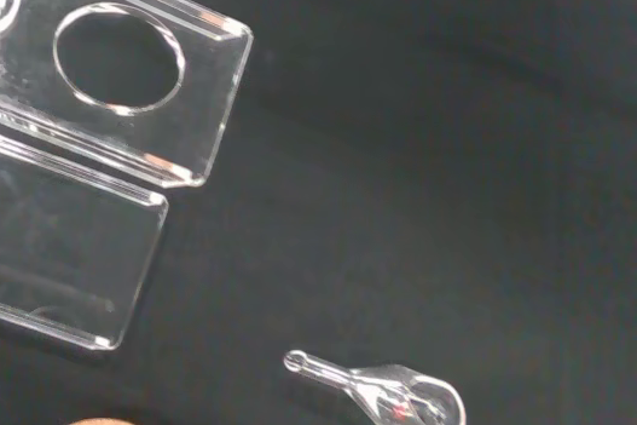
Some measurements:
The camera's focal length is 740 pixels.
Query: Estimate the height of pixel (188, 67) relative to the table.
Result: 17.6 cm.
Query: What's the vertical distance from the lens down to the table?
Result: 39.6 cm.
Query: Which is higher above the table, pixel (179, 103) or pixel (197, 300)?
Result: Pixel (179, 103).
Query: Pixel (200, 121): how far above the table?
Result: 17.7 cm.
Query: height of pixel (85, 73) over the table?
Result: 17.6 cm.
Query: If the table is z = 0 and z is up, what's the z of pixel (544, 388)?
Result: 0.0 cm.
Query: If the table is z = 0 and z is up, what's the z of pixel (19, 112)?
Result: 17.5 cm.
